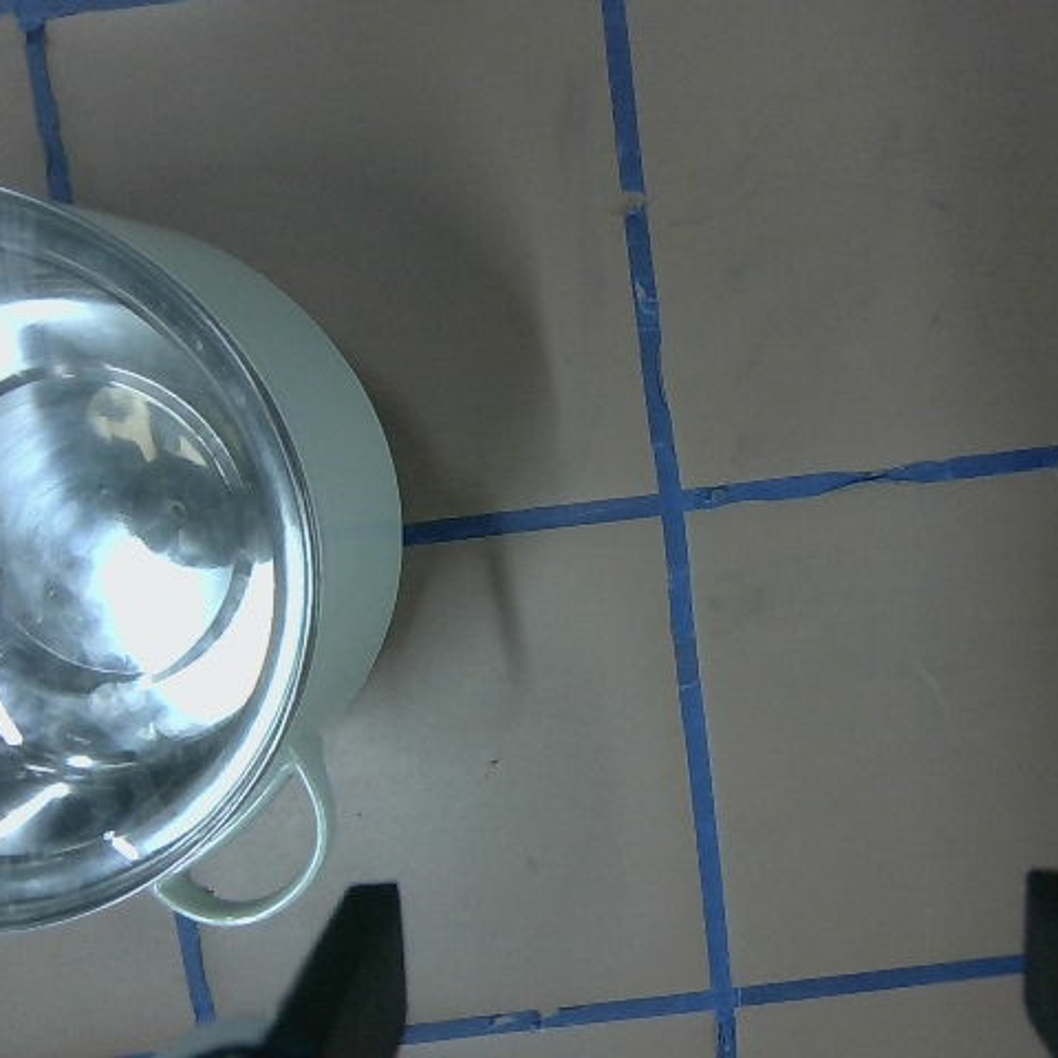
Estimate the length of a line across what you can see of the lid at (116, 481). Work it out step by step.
Real size ~ 21.6 cm
Edge pixels: (116, 241), (116, 898)
Size in pixels = 898 - 241 = 657 px
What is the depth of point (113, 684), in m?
0.406
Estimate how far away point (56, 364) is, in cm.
38.9
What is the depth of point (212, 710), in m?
0.406
